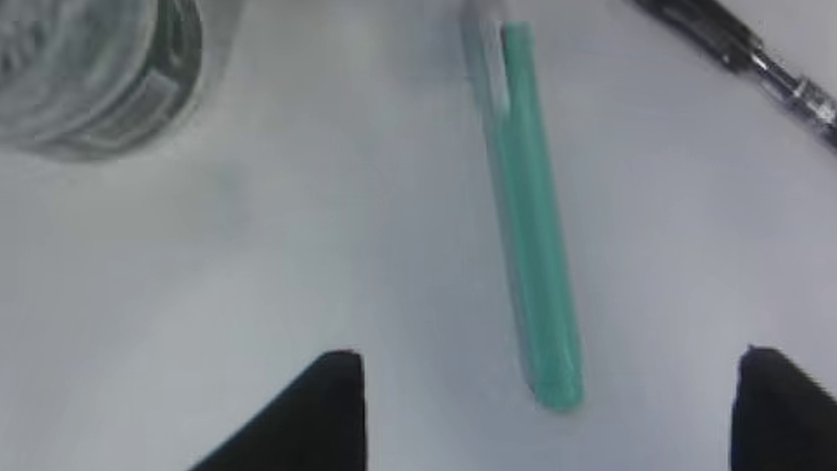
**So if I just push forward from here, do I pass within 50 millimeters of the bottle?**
no

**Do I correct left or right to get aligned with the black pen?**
right

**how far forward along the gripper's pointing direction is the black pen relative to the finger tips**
172 millimeters

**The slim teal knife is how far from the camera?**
256 millimeters

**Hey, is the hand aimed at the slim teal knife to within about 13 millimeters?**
no

